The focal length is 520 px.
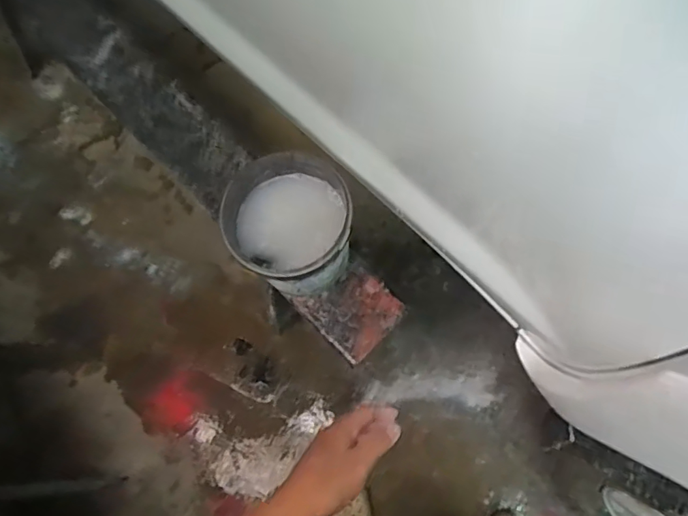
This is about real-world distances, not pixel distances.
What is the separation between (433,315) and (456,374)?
18.0 cm

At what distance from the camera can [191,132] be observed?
1218mm

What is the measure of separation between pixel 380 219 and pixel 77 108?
45.18 inches

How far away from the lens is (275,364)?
147.3cm

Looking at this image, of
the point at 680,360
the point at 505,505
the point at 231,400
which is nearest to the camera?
the point at 680,360

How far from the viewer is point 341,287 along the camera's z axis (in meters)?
1.105

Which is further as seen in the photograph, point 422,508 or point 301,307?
point 422,508

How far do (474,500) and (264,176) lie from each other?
999 millimetres

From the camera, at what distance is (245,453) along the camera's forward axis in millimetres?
1424

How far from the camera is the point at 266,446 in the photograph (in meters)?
1.431

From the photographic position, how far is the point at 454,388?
4.679 feet

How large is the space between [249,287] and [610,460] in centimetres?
106.5

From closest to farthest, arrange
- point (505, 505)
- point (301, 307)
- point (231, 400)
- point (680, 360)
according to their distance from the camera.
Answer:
point (680, 360) < point (301, 307) < point (505, 505) < point (231, 400)

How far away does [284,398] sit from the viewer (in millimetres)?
1480

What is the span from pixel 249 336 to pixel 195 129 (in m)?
0.598

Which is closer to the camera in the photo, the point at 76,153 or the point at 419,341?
the point at 419,341

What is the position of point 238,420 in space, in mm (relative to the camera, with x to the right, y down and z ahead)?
(-302, 466, 1486)

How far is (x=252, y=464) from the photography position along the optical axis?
4.658 ft

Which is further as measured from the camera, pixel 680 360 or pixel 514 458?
pixel 514 458

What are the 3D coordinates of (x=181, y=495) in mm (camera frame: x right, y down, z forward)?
(-459, 669, 1465)

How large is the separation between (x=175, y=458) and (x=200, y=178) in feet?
2.698

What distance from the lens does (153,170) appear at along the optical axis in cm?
160.6

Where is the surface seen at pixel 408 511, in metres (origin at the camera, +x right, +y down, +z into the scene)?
(0.167, 0.658, 1.349)
